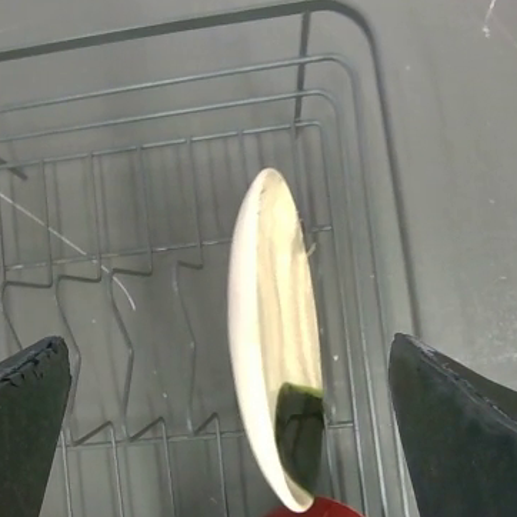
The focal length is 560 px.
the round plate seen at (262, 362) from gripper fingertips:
1.9 inches
